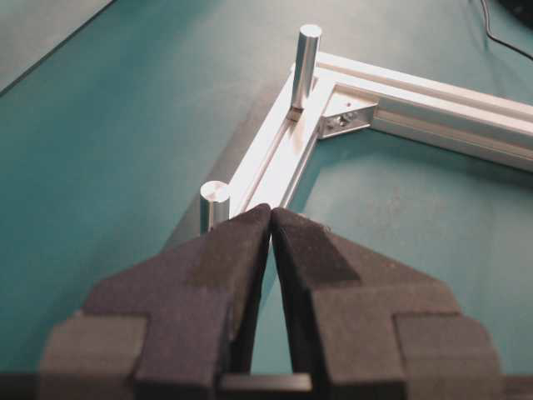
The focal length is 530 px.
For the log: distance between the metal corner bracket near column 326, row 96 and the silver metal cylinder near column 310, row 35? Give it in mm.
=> A straight line from the metal corner bracket near column 326, row 96 to the silver metal cylinder near column 310, row 35 would be 56 millimeters long.
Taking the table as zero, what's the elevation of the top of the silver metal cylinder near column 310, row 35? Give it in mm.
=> Measured up from the table, the highest point of the silver metal cylinder near column 310, row 35 is at 80 millimeters.
